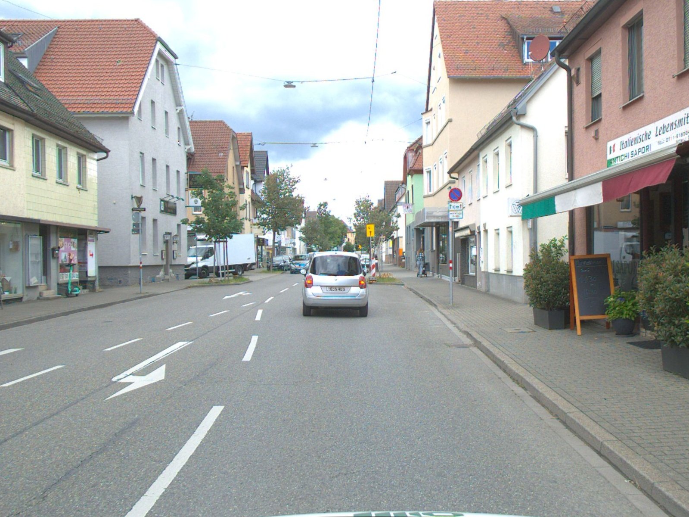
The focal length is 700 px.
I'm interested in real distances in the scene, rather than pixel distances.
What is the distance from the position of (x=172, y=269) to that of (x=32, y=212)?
18.4 meters

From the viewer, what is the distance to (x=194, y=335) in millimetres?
13186

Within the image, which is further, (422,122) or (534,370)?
(422,122)

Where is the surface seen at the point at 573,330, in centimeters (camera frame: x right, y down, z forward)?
(424, 127, 1268)

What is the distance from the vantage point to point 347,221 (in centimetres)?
6207

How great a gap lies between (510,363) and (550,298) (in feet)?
13.5

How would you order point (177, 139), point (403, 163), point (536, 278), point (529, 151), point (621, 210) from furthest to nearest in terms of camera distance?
point (403, 163) → point (177, 139) → point (529, 151) → point (621, 210) → point (536, 278)

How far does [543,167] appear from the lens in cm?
1943

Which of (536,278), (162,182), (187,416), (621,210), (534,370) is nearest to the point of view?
(187,416)

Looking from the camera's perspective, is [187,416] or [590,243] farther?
[590,243]

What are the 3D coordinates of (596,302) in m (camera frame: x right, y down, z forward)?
(4.48, 0.75, 12.23)

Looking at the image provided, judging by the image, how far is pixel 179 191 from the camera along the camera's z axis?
4372 cm

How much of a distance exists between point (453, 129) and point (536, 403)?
29494mm

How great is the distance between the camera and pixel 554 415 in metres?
6.69

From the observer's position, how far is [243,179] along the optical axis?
65.8 meters

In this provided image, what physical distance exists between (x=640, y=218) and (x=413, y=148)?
47.0 meters

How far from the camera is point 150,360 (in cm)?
1012

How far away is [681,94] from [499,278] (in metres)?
13.4

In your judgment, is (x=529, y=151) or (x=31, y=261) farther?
(x=31, y=261)

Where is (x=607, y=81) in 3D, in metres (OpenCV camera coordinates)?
(4.99, -3.19, 12.96)

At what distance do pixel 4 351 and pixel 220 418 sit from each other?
278 inches

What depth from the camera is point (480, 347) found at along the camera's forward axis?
11717 mm

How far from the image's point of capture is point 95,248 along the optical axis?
29.7 meters
